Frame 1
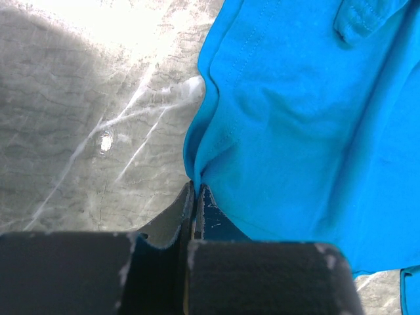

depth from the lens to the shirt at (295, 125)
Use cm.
18.3 centimeters
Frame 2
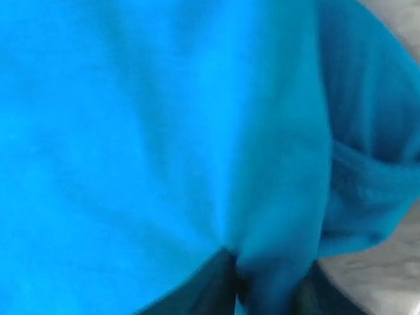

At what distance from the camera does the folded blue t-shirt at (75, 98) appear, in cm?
14.6 centimeters
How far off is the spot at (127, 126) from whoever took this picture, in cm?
14.3 centimeters
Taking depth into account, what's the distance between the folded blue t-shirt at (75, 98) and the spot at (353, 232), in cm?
9.1 centimeters
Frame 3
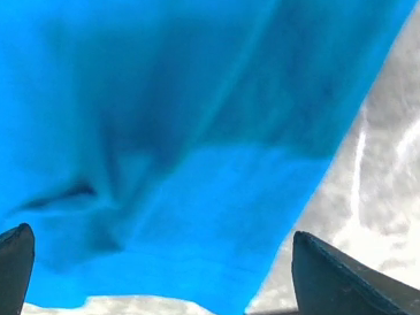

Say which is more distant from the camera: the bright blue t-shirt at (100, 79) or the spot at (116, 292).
the spot at (116, 292)
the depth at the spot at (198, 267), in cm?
21.4 centimeters
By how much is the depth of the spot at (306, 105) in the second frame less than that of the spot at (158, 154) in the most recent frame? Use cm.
6.1 centimeters
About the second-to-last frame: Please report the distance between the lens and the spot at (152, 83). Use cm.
13.5 centimeters
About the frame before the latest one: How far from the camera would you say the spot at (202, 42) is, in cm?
12.2 centimeters
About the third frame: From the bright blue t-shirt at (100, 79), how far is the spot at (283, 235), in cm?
10.6 centimeters
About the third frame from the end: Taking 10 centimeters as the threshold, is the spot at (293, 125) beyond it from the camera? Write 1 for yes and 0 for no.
1
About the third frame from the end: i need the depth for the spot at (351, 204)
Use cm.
20.1 centimeters
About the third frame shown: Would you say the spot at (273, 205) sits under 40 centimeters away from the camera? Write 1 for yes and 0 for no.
1
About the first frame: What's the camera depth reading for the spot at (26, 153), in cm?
15.4 centimeters
